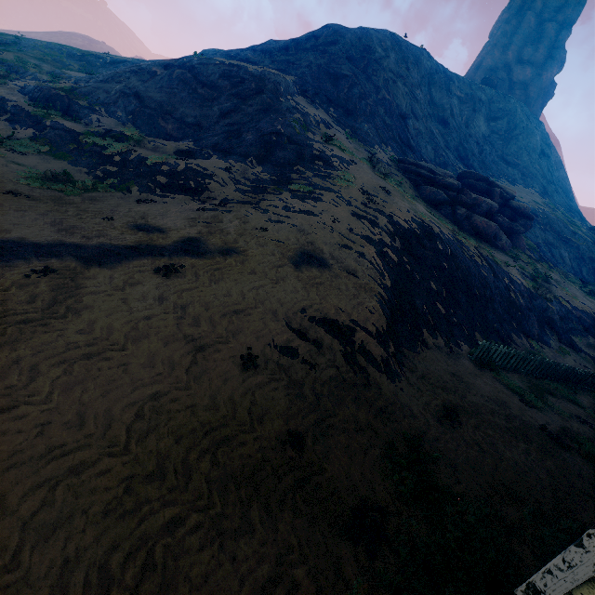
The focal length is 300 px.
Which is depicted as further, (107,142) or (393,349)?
(107,142)

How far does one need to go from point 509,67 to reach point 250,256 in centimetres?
8629

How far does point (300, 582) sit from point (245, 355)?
383cm

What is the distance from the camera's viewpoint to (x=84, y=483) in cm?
371

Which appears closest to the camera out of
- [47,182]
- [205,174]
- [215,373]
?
[215,373]

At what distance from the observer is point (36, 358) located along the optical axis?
482cm

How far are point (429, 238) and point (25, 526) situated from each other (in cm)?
1739

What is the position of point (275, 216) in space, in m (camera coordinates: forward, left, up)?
(12.84, 0.94, 3.51)

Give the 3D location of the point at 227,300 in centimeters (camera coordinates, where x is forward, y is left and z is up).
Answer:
(761, 180, -8)

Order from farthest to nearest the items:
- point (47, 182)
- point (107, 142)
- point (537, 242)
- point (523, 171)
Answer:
1. point (523, 171)
2. point (537, 242)
3. point (107, 142)
4. point (47, 182)

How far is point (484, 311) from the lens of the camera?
16.2 m

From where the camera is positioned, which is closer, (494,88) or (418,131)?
(418,131)

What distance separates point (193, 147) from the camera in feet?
64.6

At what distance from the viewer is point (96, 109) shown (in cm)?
2148

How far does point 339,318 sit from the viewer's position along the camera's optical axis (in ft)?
28.2

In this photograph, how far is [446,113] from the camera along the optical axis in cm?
4406

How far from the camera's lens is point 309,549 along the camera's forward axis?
4.00 metres

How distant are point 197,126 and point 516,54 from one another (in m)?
77.0

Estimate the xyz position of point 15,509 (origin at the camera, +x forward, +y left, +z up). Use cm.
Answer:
(328, 311, -234)

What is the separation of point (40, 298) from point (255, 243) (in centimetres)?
621

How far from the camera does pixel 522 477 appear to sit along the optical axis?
695cm

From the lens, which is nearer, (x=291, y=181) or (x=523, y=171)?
(x=291, y=181)

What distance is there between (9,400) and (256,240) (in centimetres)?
792
